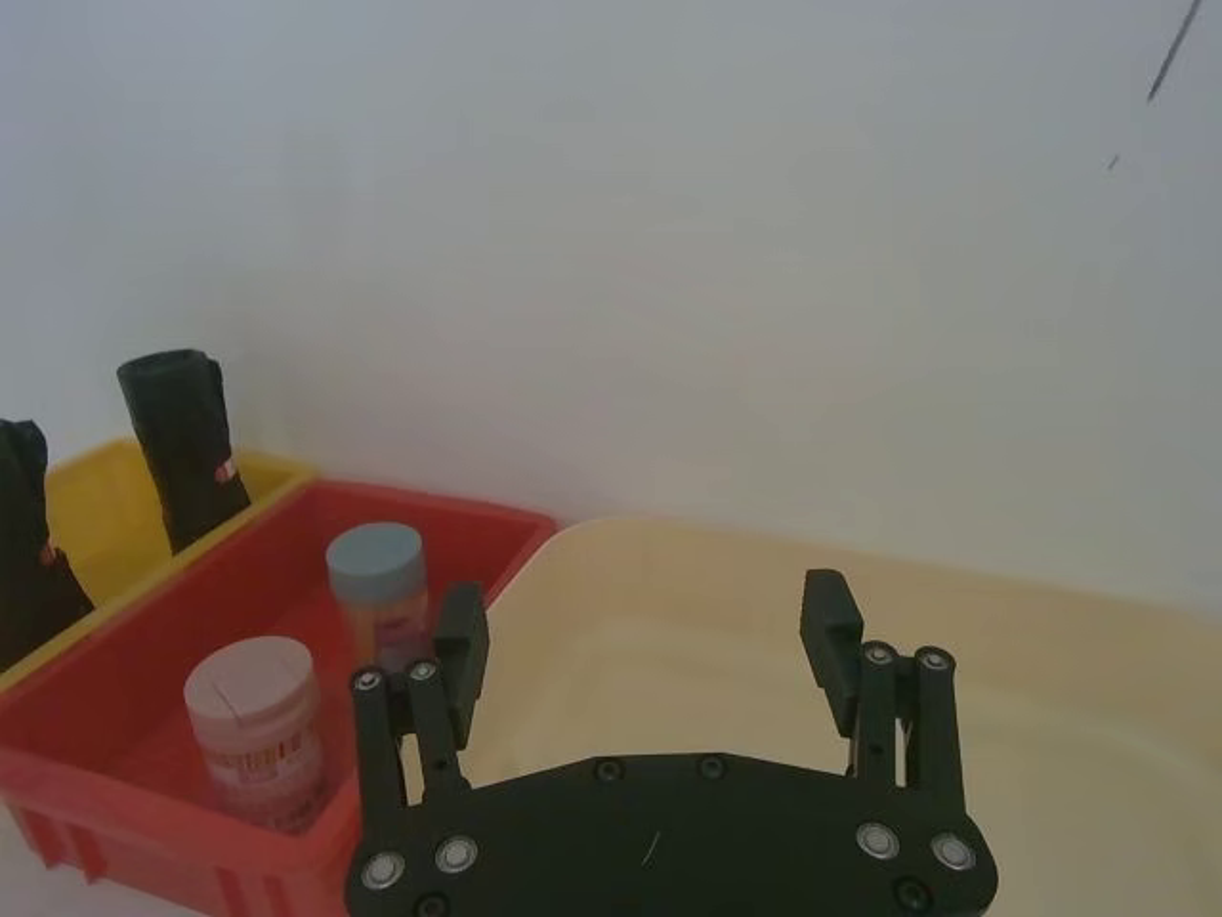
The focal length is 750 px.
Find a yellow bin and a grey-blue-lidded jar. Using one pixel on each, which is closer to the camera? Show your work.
Yellow bin: at (104, 507), depth ≈ 50.3 cm
Grey-blue-lidded jar: at (375, 562), depth ≈ 38.0 cm
Comparison: 38.0 < 50.3
Closer to the camera: grey-blue-lidded jar
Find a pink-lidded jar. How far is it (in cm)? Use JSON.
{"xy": [252, 696], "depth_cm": 29.6}
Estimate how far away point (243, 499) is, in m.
0.46
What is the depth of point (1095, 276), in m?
0.32
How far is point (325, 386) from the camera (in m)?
0.49
